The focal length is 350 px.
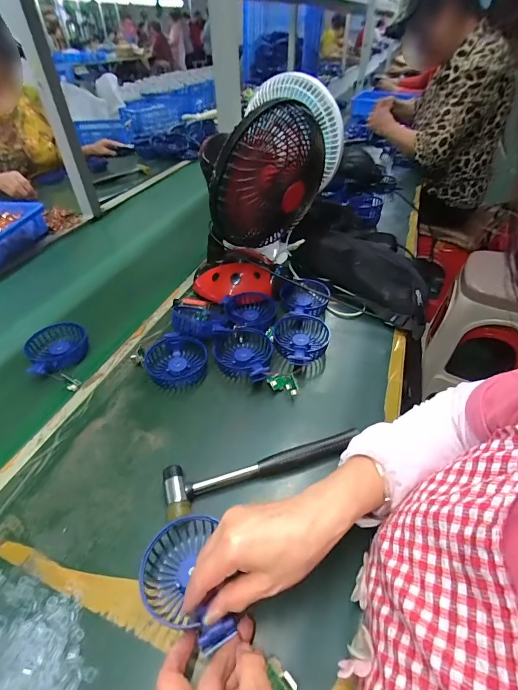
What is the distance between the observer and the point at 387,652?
0.773ft

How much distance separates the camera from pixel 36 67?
726 millimetres

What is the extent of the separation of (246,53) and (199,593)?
93.90 inches

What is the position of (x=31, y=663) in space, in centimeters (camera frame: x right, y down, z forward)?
(-18.5, 25.9, 28.5)

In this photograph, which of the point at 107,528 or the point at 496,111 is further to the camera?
the point at 496,111

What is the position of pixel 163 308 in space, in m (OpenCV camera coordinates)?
(-0.179, -0.067, 0.652)

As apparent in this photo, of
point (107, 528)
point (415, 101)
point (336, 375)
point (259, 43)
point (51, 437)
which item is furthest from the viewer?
point (259, 43)

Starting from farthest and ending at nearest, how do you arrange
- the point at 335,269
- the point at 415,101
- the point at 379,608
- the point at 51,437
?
the point at 415,101 → the point at 335,269 → the point at 51,437 → the point at 379,608

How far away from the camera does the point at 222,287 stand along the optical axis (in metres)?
0.65

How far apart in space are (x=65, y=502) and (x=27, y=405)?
0.23 meters

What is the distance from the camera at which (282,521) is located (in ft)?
0.91

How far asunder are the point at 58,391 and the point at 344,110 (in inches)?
58.04

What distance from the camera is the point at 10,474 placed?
0.41 meters

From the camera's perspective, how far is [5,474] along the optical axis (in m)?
0.41

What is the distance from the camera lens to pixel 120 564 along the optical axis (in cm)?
35.1

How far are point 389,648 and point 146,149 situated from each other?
1.48m

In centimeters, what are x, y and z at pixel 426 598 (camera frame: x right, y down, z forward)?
(11.1, 16.7, 23.1)

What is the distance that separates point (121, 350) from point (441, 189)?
3.525 feet

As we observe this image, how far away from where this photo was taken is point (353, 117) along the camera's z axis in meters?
1.36

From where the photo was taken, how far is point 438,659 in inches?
7.84

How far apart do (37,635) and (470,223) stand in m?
1.43

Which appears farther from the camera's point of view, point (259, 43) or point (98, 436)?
point (259, 43)

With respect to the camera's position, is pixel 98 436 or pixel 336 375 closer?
pixel 98 436
